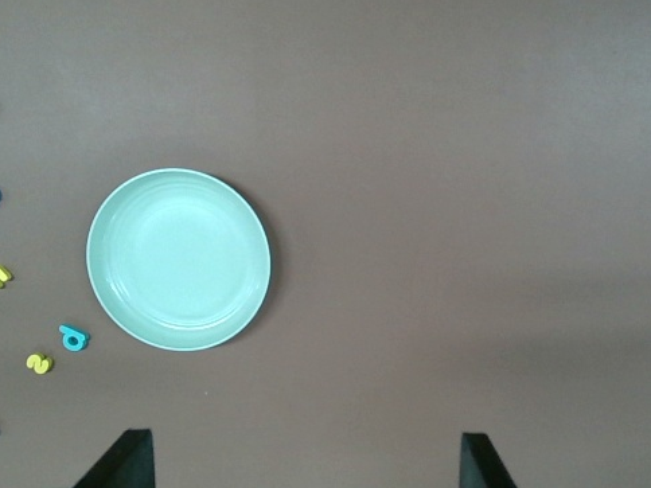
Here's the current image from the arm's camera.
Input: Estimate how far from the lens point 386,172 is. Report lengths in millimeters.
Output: 557 millimeters
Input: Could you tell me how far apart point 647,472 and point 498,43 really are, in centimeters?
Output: 51.9 centimeters
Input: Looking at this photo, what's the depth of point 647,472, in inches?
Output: 23.1 inches
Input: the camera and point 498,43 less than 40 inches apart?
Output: yes
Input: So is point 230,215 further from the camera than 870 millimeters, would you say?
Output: no
